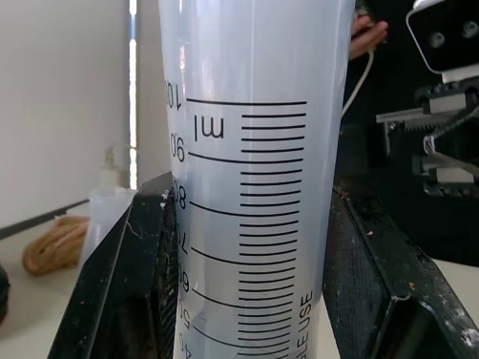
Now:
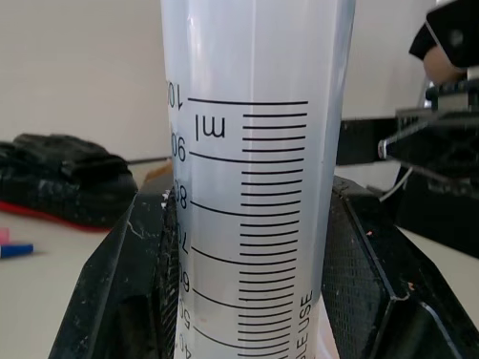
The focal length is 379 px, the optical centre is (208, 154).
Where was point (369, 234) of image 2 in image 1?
on the gripper
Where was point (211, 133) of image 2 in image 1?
moved
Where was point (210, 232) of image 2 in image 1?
moved
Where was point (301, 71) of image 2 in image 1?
moved
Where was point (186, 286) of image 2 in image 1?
moved
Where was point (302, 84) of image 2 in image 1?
moved
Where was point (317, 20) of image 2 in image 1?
moved
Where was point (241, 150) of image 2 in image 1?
moved
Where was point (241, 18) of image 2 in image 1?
moved
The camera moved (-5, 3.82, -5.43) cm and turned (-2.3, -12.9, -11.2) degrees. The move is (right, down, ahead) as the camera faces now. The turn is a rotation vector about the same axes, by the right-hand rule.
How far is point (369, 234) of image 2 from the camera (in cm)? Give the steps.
Same point in image 1: it moves with the camera, so can't triangulate
Estimated depth ≈ 6.8 cm
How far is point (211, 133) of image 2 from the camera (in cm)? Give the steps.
Same point in image 1: it moved, so can't triangulate
Estimated depth ≈ 7.1 cm
